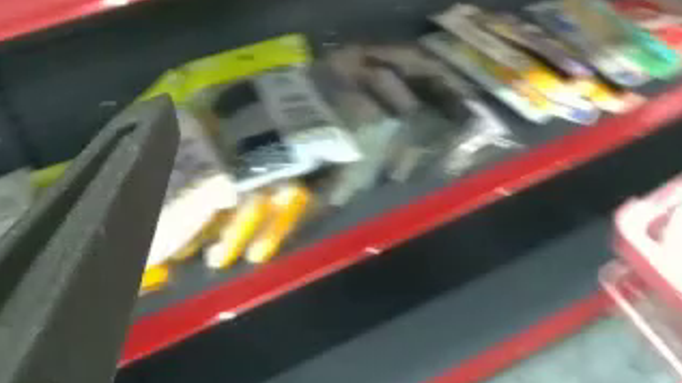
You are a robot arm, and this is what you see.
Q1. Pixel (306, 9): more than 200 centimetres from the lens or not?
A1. No

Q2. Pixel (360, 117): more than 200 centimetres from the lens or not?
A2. No

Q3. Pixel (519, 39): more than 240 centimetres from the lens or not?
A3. No

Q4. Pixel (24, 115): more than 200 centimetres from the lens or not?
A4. No

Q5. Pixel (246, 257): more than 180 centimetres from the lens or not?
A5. No

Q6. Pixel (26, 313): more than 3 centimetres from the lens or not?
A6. Yes

